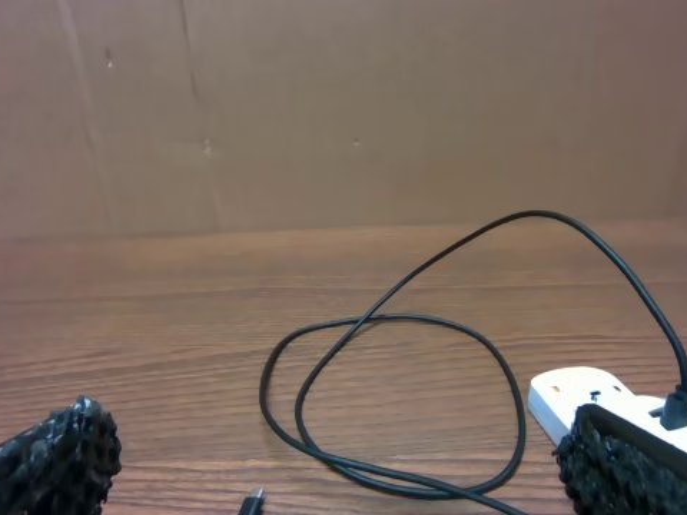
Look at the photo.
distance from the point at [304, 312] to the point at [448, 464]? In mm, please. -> 209 millimetres
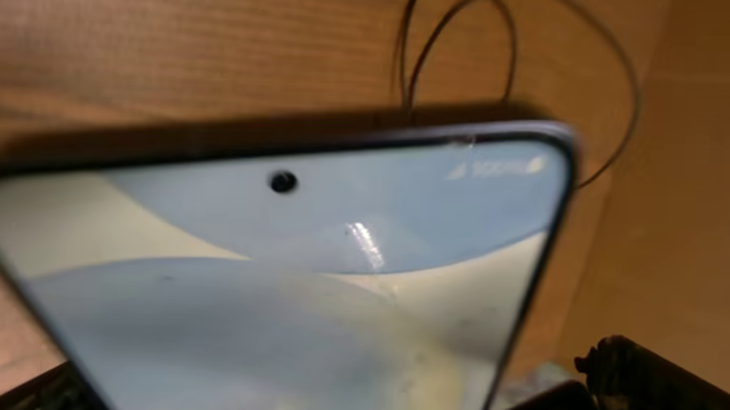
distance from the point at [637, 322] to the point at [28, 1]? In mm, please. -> 963 millimetres
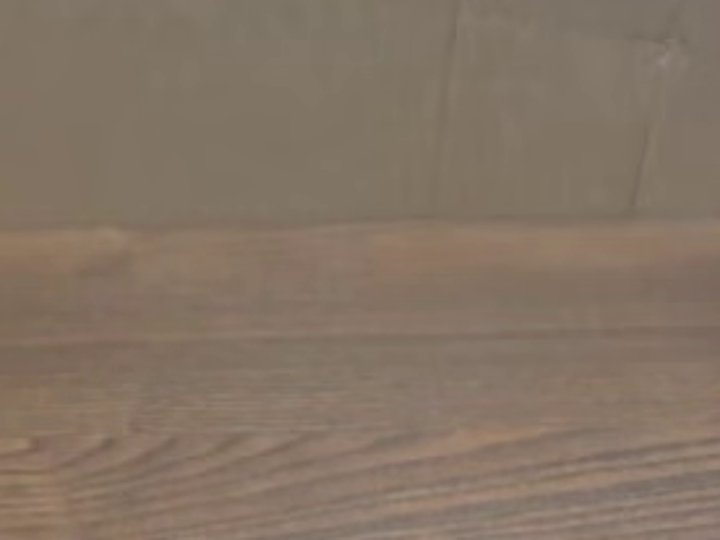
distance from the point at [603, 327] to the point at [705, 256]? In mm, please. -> 135 millimetres
